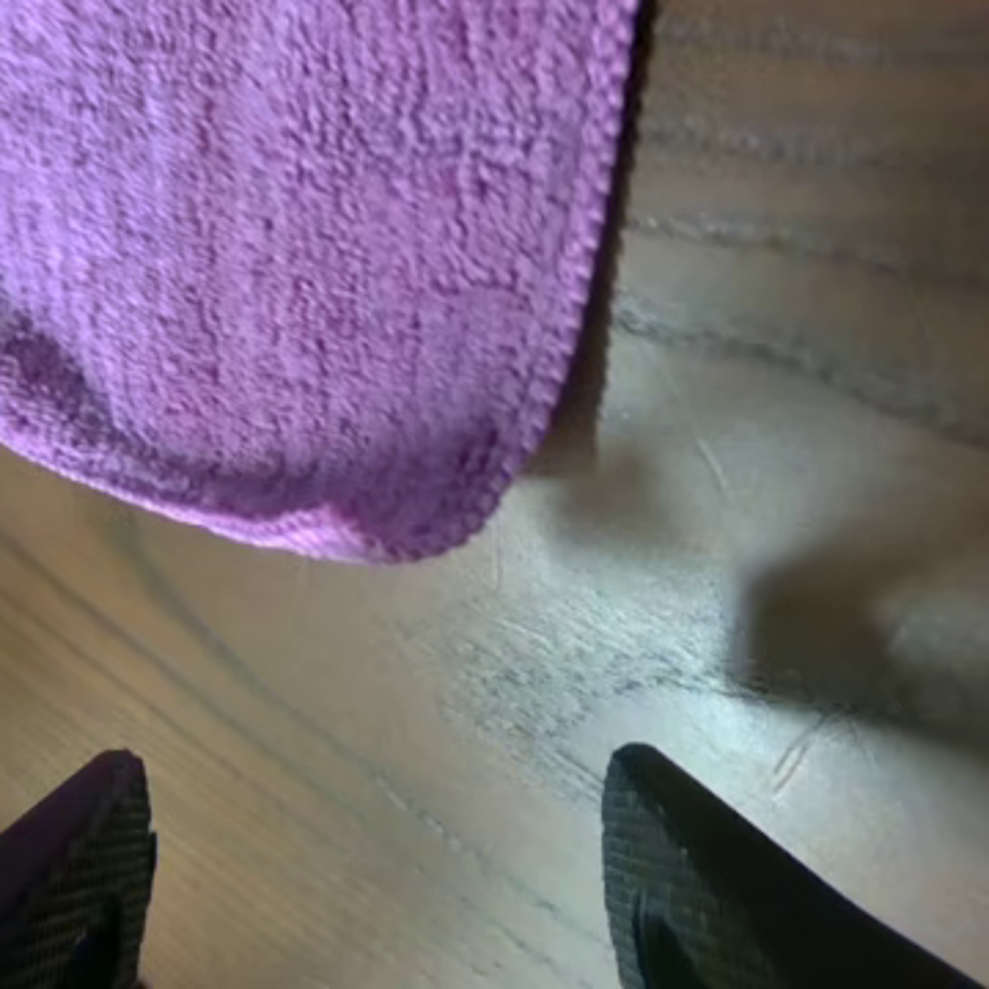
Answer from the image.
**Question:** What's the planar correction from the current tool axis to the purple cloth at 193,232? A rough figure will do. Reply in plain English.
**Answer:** It's 25 mm left and 52 mm up.

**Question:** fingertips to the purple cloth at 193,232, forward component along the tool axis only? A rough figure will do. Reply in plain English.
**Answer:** Estimated 61 mm.

